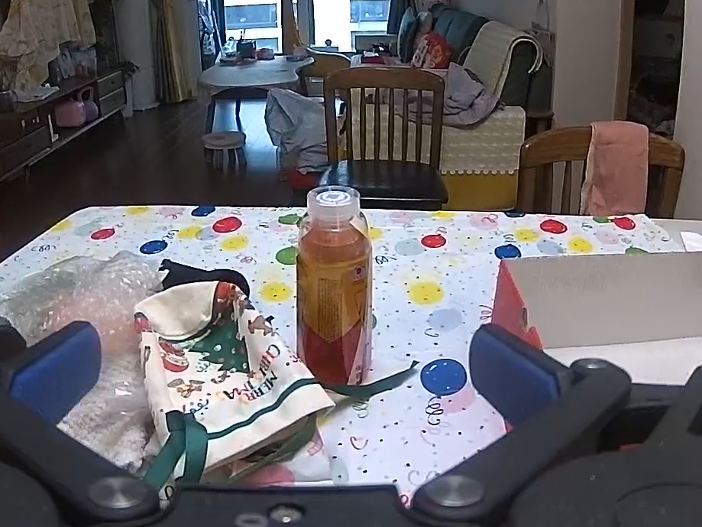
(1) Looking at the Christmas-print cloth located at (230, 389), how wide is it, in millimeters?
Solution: Roughly 116 millimeters.
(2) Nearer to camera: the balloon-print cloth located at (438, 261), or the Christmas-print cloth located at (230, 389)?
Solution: The Christmas-print cloth.
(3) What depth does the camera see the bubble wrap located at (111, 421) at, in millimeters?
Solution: Roughly 425 millimeters.
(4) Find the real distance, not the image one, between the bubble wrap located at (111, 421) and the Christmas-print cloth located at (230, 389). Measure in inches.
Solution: Roughly 4.1 inches.
